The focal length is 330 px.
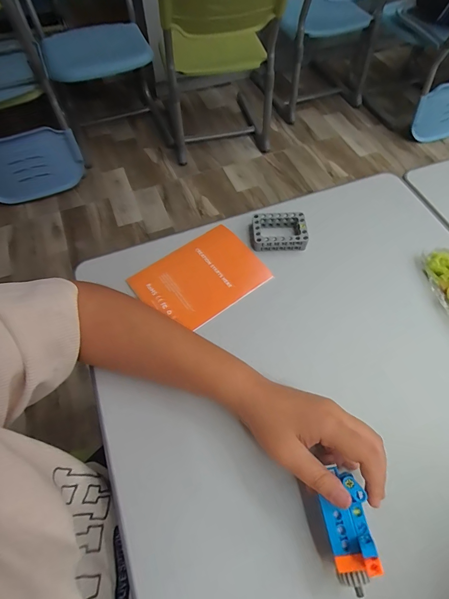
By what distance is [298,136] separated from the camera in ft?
4.757

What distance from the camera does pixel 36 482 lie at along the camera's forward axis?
26.2 centimetres

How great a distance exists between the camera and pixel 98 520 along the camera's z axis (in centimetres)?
33.5

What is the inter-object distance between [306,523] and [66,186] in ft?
4.544

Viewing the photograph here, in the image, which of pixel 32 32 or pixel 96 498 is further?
pixel 32 32

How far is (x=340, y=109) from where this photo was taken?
1467 millimetres

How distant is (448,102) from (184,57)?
3.401ft

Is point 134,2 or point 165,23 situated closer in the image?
point 165,23

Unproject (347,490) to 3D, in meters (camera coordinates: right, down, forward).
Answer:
(0.094, 0.146, 0.255)

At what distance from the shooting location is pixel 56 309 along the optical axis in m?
0.302

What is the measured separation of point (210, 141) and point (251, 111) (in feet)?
0.685

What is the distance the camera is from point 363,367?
0.422 meters

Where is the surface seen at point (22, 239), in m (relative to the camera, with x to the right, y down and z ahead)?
(-0.755, -0.224, 1.245)

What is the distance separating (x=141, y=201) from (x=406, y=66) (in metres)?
1.410

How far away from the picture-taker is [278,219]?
17.58 inches

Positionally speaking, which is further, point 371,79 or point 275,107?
point 371,79

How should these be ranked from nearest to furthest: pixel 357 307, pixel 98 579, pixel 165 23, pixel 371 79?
pixel 98 579, pixel 357 307, pixel 165 23, pixel 371 79

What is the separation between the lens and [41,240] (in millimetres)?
1251

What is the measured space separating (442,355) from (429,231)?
0.509ft

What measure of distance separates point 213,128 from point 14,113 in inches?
33.81

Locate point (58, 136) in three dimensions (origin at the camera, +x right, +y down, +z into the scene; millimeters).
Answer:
(-577, -567, 1161)

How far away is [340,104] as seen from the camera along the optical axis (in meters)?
1.482

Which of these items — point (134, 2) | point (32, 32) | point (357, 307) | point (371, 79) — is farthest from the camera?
point (371, 79)
